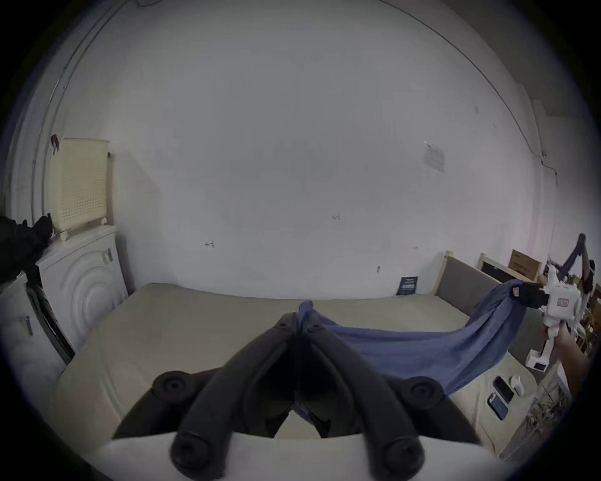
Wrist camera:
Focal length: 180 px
Which of pixel (257, 119) or pixel (344, 179) is the shorter distance from the camera? pixel (257, 119)
So how far away from us is pixel (422, 200) in this picture? In m, please. Round it. 0.95 meters
Check: pixel (346, 112) nearer than 0.3 meters to camera? no
Work out which of pixel (368, 248) and pixel (295, 147) is closer to the camera. pixel (295, 147)
How far does pixel (283, 217) lie from the point of view of this shot? In m, please. Round it. 0.84 meters
Could you tell me how far apart pixel (257, 119) and pixel (344, 179) really are? In m, please. Round it. 0.52 meters
